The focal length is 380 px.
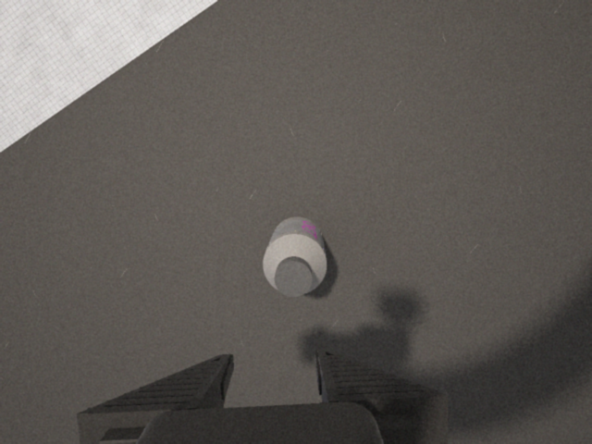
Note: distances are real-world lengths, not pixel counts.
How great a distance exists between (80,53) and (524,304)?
1.194 meters

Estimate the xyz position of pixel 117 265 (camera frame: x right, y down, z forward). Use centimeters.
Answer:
(-20.1, 5.0, 42.7)

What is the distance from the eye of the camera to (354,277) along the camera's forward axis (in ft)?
1.380

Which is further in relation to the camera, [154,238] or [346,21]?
[154,238]

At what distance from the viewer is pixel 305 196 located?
1.328ft

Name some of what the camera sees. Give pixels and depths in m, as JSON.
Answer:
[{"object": "bottle", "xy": [295, 257], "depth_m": 0.305}]

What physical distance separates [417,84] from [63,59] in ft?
3.507

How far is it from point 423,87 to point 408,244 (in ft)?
0.535

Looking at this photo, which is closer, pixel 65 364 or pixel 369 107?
pixel 369 107

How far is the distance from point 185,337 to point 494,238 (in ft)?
1.193

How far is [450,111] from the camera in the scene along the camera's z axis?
1.257 feet

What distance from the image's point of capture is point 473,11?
365 millimetres

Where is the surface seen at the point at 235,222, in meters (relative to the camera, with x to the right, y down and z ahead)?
(-0.066, 0.001, 0.413)

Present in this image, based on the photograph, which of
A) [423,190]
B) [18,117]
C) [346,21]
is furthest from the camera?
[18,117]

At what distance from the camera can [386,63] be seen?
37.6cm

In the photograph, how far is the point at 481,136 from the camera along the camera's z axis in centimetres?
38.7

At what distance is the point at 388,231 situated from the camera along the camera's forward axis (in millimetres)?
409

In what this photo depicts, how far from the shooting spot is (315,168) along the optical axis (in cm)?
39.9
